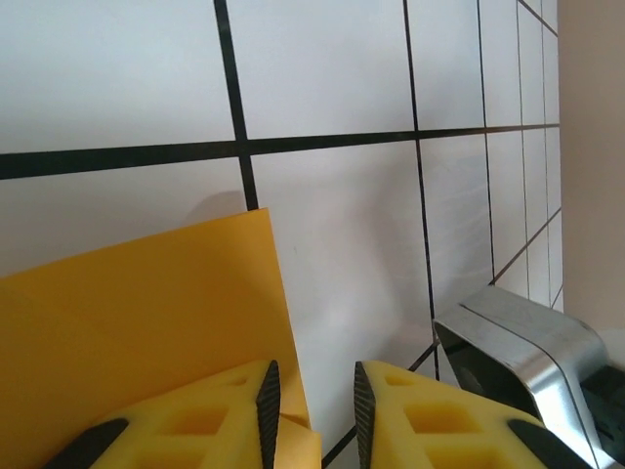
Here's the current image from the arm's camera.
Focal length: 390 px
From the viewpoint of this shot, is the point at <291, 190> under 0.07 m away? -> no
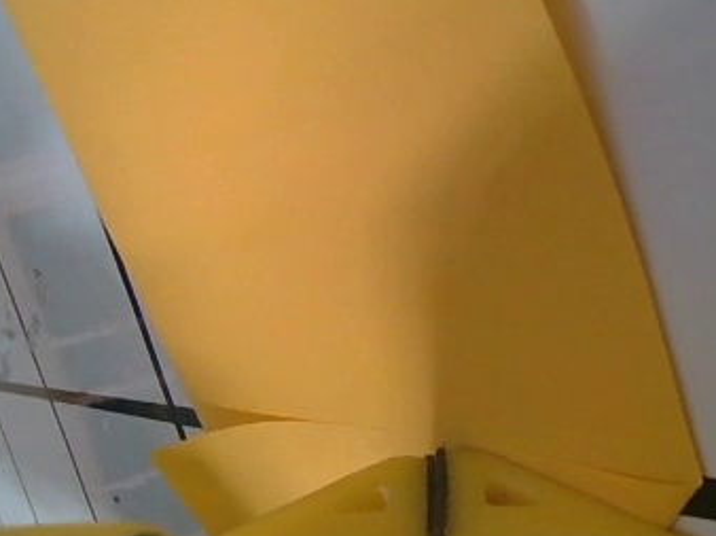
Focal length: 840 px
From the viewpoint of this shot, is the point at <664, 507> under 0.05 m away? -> no
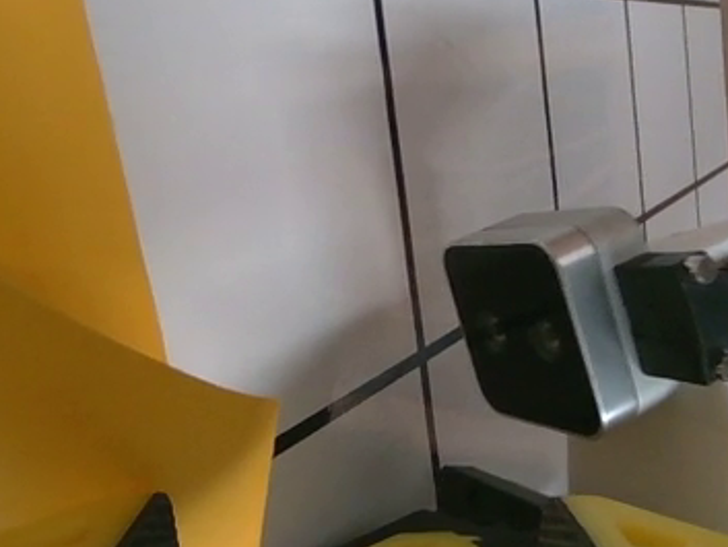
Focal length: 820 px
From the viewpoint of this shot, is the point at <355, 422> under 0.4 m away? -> yes
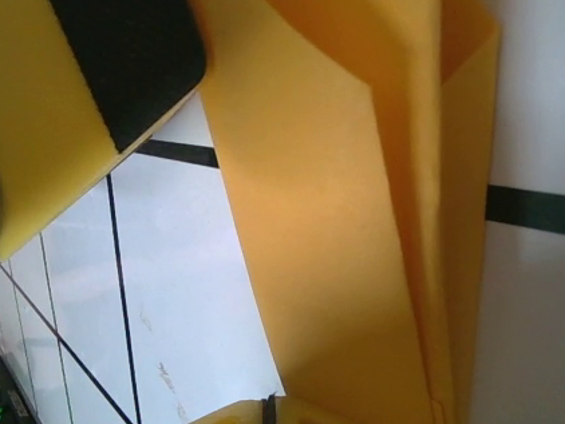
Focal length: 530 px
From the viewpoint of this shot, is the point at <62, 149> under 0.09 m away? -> yes
